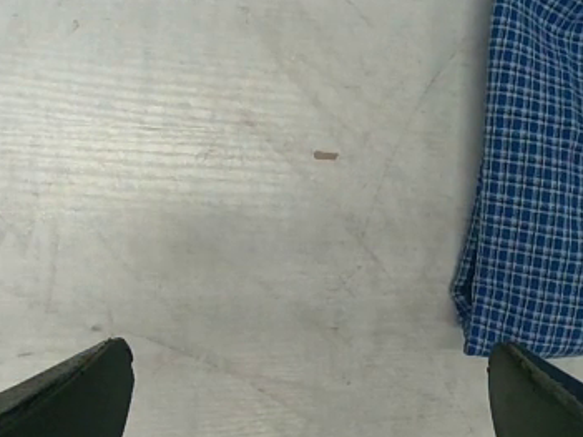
**Question:** Estimate how far from the lens pixel (53, 37) is.
A: 0.172 metres
B: 0.273 metres
**Answer:** B

**Question:** I want to know how far pixel (148, 148) is from the camera.
A: 0.437 metres
B: 0.178 metres
C: 0.113 metres
D: 0.279 metres
**Answer:** D

**Question:** Please determine how far apart pixel (291, 338) and pixel (148, 148) are.
A: 0.062 metres
B: 0.101 metres
**Answer:** B

**Question:** Report the depth value at pixel (336, 304).
A: 0.292 metres
B: 0.413 metres
**Answer:** A

